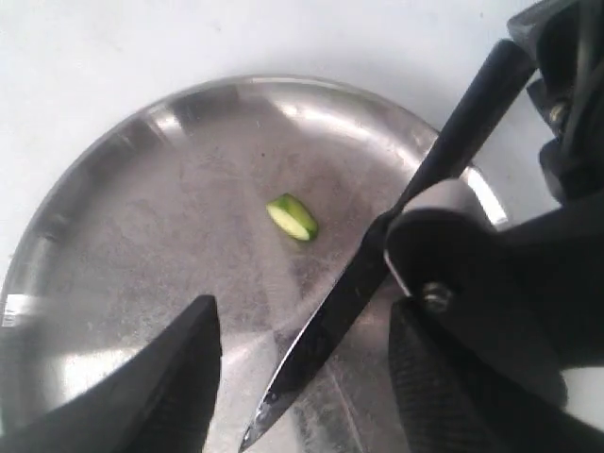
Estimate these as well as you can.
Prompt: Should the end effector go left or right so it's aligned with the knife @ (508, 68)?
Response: Right.

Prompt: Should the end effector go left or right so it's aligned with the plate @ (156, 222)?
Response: Left.

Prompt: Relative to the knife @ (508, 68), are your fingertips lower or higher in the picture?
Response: Lower.

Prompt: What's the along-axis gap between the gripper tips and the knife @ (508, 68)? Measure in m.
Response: 0.114 m.

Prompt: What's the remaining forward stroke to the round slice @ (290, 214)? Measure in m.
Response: 0.102 m.

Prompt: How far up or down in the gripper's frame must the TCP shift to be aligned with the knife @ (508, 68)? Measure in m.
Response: 0.056 m up.

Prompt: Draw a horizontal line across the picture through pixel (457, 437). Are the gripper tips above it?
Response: Yep.

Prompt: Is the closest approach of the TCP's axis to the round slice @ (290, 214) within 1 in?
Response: Yep.

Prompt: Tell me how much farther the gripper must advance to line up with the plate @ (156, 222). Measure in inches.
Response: 4.6 in.

